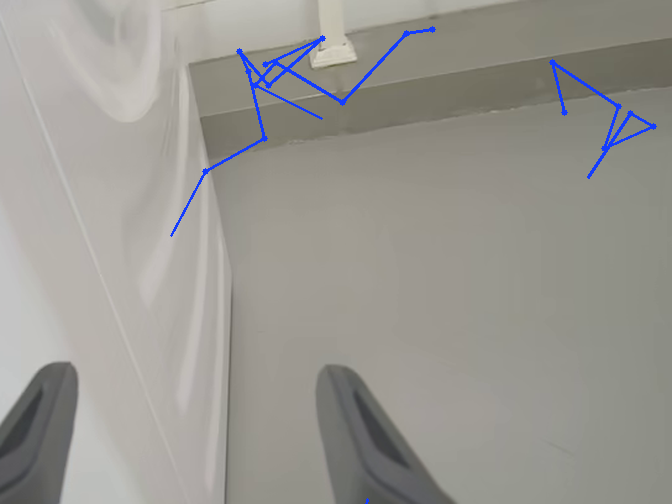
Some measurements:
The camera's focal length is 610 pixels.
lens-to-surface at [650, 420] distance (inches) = 21.3
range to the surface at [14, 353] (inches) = 7.5
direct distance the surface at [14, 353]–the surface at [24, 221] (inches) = 2.0
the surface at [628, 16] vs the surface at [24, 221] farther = surface at [628, 16]
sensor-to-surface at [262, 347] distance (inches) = 24.5
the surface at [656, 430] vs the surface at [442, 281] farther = surface at [442, 281]
